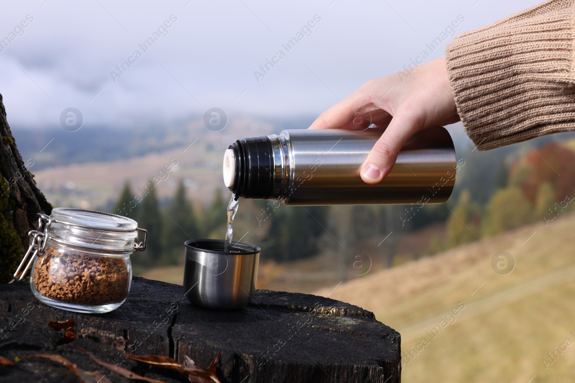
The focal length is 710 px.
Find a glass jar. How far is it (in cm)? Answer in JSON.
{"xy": [82, 259], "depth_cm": 60.5}
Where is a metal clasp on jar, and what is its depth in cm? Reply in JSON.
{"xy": [34, 245], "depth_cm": 62.5}
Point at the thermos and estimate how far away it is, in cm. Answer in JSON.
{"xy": [339, 167], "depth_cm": 65.9}
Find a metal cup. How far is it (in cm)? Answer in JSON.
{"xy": [220, 274], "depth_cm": 65.9}
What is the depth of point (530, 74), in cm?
66.2
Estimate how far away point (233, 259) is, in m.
0.661
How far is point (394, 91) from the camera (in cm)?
68.6
